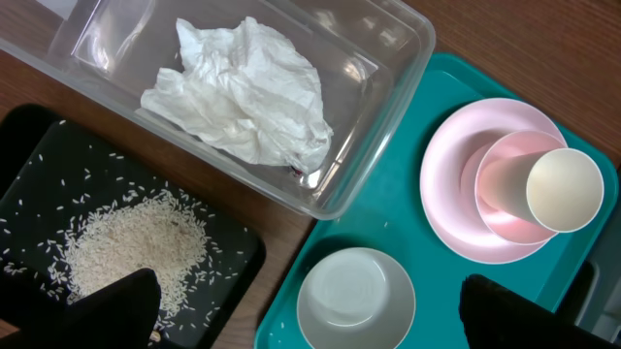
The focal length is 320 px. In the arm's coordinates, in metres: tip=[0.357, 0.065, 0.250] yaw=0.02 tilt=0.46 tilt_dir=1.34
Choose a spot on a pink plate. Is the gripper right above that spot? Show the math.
Pink plate: at (495, 116)
Where the gripper would land: (282, 202)
Offset right in the picture ≈ 0.243 m
Offset up in the picture ≈ 0.100 m
Picture right, in the arm's axes = (cos(yaw), sin(yaw)) = (cos(0.02), sin(0.02)) = (1.000, 0.020)
Picture up, in the arm's axes = (-sin(yaw), cos(yaw)) = (-0.020, 1.000)
Move = offset right * picture right + offset up * picture up = 0.243 * (1.000, 0.020) + 0.100 * (-0.020, 1.000) = (0.241, 0.105) m
Target = tip + move = (0.357, 0.065) + (0.241, 0.105) = (0.598, 0.170) m
Length of the move = sqrt(0.241^2 + 0.105^2) = 0.263 m
Lined up (within 0.02 m)? 0.263 >= 0.02, so no
